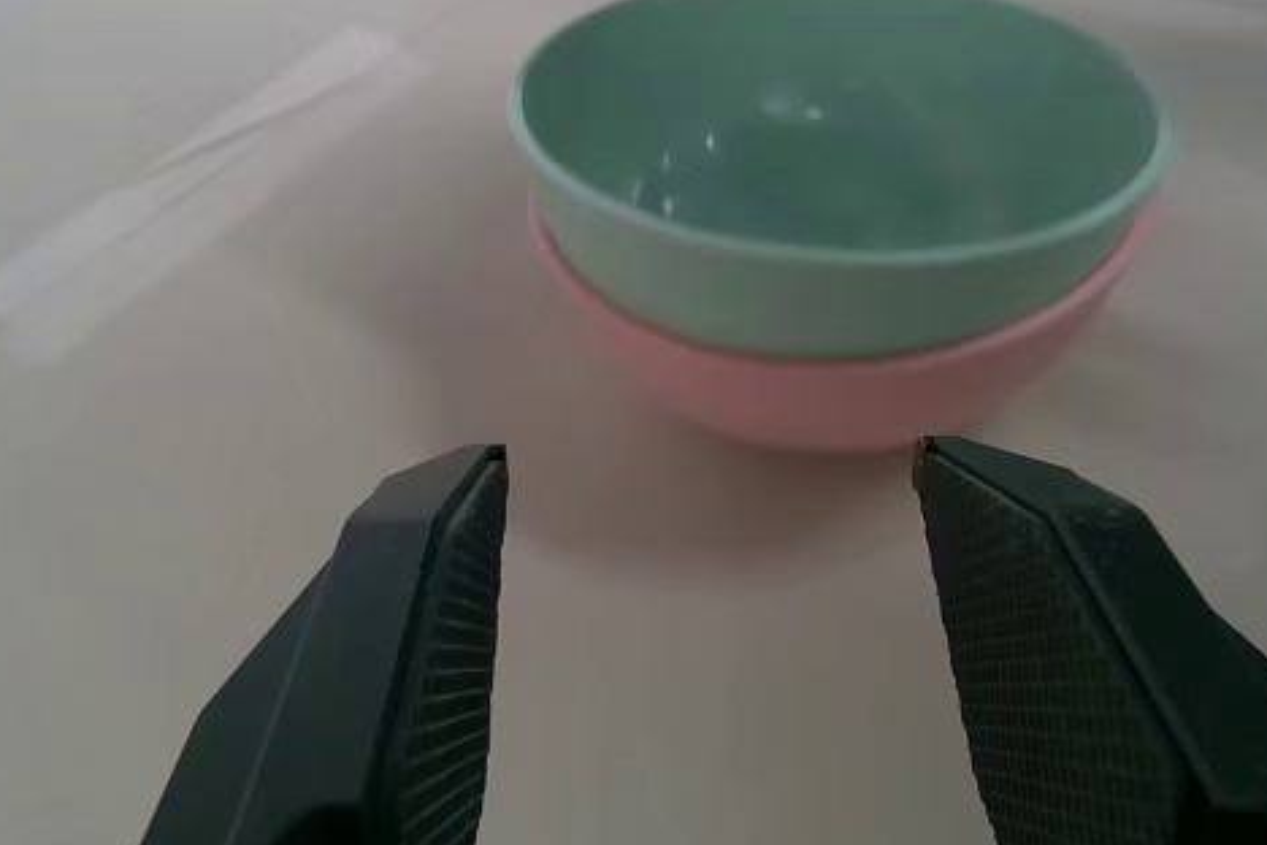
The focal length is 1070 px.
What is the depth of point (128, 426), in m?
0.29
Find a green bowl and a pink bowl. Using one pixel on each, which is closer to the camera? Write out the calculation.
Green bowl: pixel (924, 182), depth: about 26.9 cm
Pink bowl: pixel (881, 404), depth: about 20.0 cm
Compare the depths: 20.0 < 26.9
Answer: pink bowl
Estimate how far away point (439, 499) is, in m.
0.08
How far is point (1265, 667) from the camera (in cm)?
6.4
